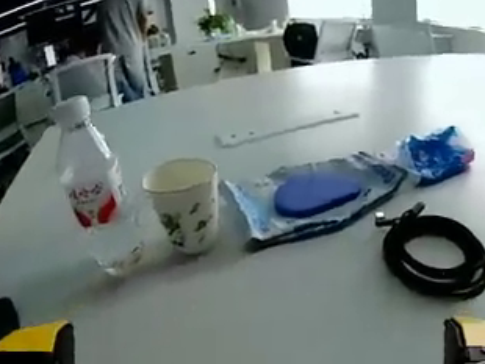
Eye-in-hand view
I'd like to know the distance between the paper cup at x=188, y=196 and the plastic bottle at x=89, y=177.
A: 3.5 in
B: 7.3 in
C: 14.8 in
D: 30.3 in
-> A
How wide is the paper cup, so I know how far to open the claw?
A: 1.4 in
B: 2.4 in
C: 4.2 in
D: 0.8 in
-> B
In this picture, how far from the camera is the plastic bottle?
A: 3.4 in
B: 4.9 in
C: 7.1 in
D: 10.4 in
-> D
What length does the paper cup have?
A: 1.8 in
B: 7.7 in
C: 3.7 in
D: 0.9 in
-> C
